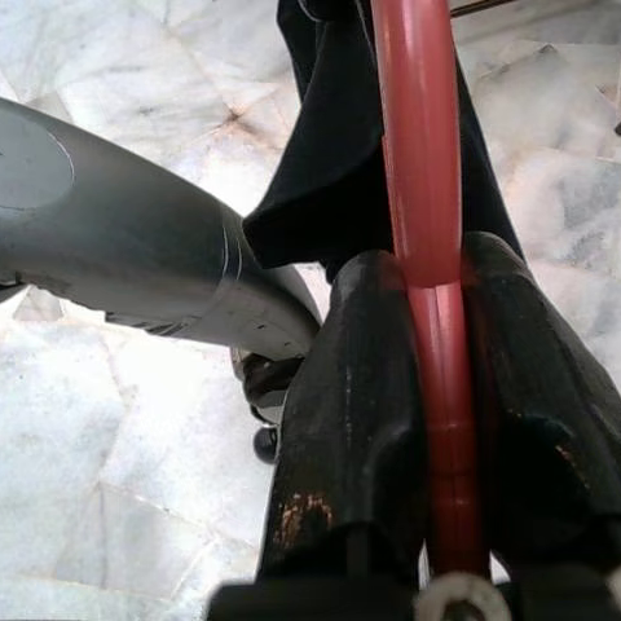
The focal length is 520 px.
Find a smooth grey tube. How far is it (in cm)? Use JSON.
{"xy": [82, 220], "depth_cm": 23.4}
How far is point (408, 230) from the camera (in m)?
0.076
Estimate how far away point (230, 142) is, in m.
1.076
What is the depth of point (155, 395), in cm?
83.9
